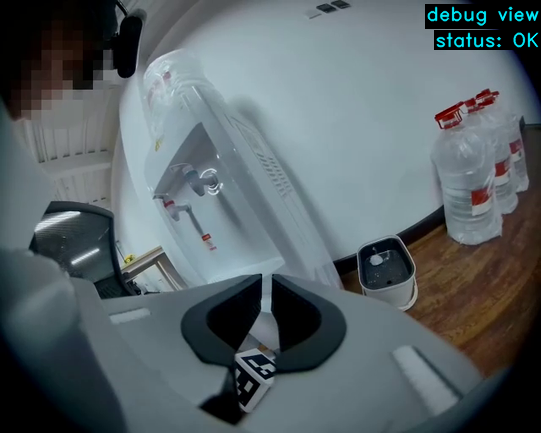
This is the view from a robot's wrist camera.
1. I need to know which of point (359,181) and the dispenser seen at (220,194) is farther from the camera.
point (359,181)
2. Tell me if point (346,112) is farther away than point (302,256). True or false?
True.
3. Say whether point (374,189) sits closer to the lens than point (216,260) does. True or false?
False.
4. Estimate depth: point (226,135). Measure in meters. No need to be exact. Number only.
0.17
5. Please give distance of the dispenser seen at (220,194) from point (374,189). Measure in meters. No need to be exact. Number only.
0.57
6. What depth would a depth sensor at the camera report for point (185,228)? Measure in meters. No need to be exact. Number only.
0.30
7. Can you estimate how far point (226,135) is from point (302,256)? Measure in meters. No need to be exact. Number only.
0.23
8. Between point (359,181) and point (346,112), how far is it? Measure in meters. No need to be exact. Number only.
0.30
